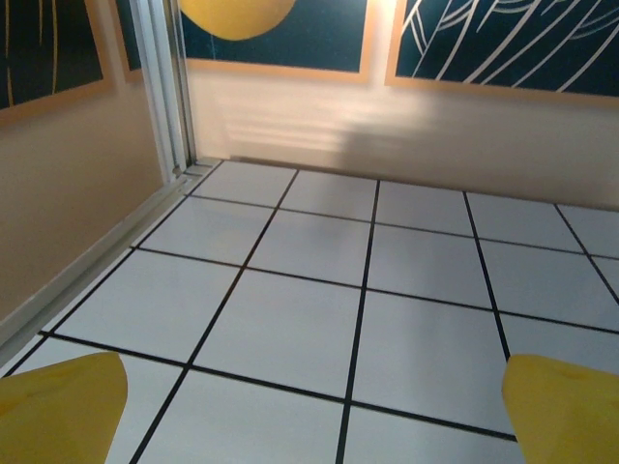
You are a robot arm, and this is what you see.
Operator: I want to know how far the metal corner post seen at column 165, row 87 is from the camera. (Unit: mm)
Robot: 468
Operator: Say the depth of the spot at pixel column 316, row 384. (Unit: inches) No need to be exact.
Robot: 9
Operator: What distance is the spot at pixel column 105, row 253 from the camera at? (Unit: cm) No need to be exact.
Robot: 37
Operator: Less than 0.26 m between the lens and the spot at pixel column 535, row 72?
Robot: Nope.
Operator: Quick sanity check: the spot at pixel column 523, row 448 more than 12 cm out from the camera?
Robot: Nope.
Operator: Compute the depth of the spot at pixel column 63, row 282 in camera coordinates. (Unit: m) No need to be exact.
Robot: 0.32
